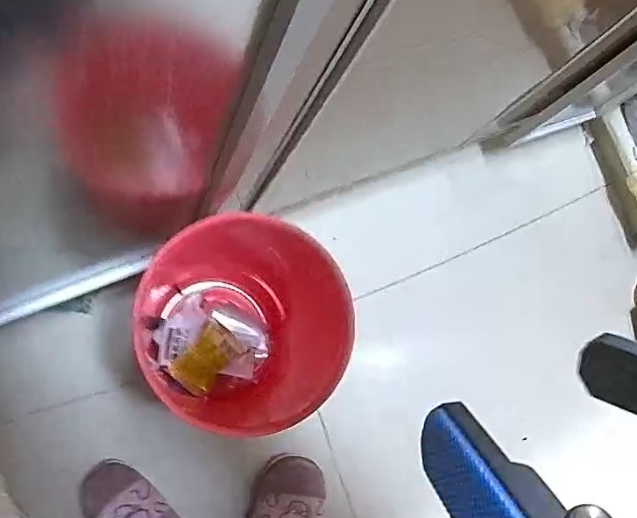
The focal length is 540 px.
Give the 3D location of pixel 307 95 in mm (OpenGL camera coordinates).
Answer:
(-5, 108, -347)

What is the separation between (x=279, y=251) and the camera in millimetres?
524

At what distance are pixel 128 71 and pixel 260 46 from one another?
0.216 feet

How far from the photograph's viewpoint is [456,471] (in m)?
0.095

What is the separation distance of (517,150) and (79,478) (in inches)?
32.35

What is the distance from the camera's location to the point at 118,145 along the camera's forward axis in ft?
0.884

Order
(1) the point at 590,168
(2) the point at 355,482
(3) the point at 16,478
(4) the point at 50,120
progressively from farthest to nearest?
(1) the point at 590,168 → (2) the point at 355,482 → (3) the point at 16,478 → (4) the point at 50,120

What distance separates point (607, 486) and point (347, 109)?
85.1 cm

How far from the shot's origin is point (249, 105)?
0.286 m

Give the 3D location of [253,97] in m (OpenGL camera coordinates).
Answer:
(-0.033, 0.086, -0.278)

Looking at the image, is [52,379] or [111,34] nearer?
[111,34]

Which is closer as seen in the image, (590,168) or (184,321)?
(184,321)

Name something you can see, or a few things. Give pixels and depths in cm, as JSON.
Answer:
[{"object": "yellow yeast packet", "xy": [203, 356], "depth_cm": 59.4}, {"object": "red trash bin", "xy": [254, 334], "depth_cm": 62.0}]

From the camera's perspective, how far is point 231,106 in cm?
29.0

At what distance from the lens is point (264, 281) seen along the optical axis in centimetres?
59.3

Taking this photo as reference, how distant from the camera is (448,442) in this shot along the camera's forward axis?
9.9cm

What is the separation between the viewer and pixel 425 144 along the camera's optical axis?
2.147 ft

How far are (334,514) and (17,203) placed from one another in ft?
1.852
